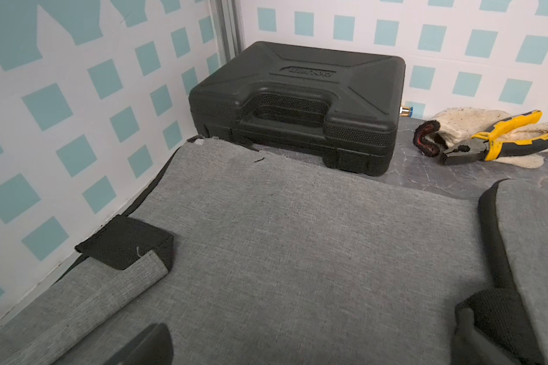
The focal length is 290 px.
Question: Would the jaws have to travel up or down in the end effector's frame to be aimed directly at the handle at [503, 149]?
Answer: down

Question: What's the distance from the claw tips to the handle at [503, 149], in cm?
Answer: 33.4 cm

